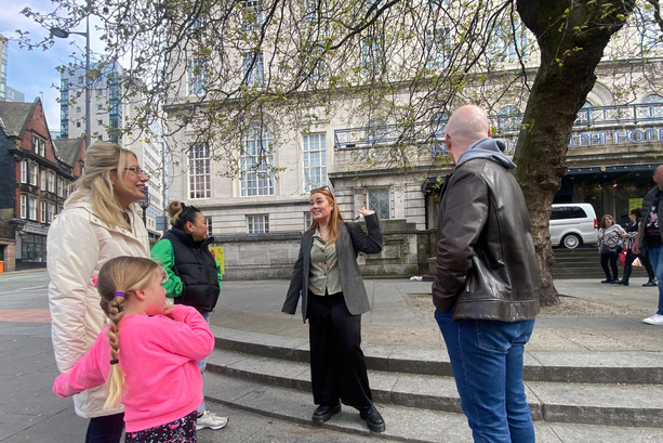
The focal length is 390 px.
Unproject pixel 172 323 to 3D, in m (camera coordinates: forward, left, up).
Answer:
(1.67, 0.69, -0.44)

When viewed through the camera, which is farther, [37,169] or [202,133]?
[37,169]

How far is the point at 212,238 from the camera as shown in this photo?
11.6 feet

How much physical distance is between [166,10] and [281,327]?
5.14 meters

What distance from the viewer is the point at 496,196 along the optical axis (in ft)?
5.99

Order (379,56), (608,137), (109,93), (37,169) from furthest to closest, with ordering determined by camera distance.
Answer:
(37,169) → (608,137) → (379,56) → (109,93)

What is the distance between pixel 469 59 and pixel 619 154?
13.9 meters

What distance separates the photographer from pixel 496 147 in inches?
79.1

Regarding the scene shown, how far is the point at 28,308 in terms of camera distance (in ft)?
33.5

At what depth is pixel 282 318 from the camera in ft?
20.7

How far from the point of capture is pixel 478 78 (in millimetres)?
8251

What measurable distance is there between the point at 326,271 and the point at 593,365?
260 centimetres

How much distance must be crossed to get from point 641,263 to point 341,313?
11545 millimetres

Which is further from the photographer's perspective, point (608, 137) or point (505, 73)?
point (608, 137)

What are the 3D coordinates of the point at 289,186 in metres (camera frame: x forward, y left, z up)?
(26.59, 2.90, 2.37)

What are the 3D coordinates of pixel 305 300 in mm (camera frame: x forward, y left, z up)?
(3210, 215, -659)

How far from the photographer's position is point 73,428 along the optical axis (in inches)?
126

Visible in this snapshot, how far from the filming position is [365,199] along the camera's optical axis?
1875 cm

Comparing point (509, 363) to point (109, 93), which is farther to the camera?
point (109, 93)

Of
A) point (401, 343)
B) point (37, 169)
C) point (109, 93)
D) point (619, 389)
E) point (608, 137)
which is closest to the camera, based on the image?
point (619, 389)

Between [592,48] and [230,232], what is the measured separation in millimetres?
23884

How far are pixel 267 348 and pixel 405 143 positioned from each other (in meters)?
6.34

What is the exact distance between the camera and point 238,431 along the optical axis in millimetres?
3128
